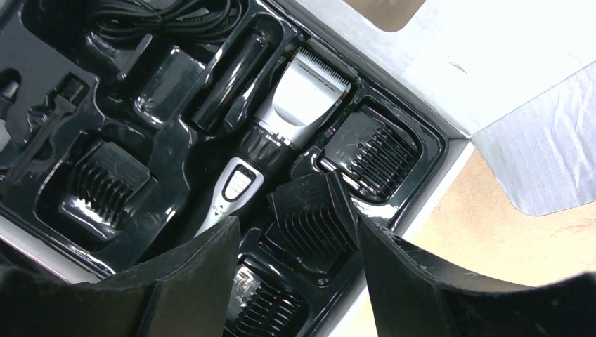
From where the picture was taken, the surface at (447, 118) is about 6.9 in away.
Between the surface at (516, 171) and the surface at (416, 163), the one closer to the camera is the surface at (516, 171).
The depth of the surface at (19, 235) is 6.8 in.
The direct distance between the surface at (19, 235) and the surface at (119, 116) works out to 3.4 in.
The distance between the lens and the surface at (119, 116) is 7.3 in.
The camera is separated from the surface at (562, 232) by 9.7 in.
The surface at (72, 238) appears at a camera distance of 7.2 in.
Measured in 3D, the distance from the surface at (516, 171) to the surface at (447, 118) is 1.8 in.
